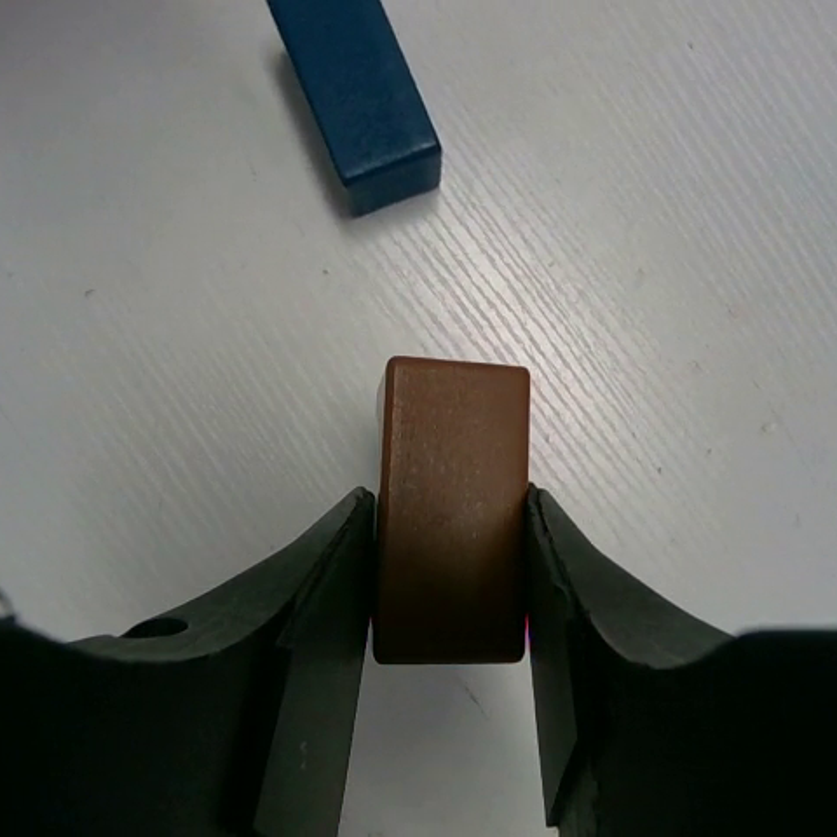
- gripper-closest of the brown block located at <450, 605> and the blue block located at <342, 44>: brown block
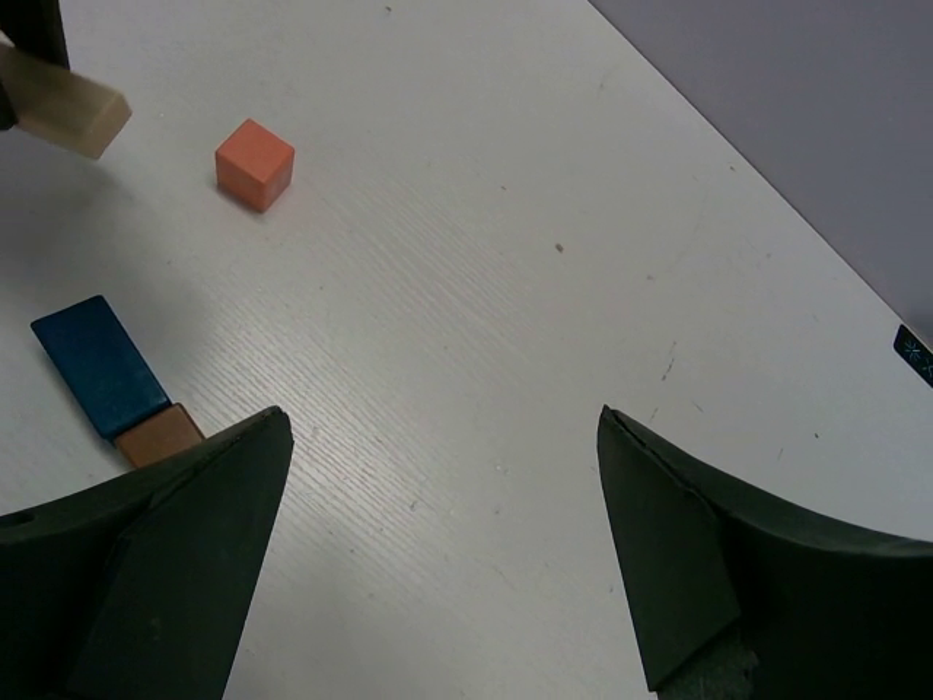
- gripper-closest of the blue block located at <85, 341> and the small brown rectangular wooden block located at <166, 433>: small brown rectangular wooden block
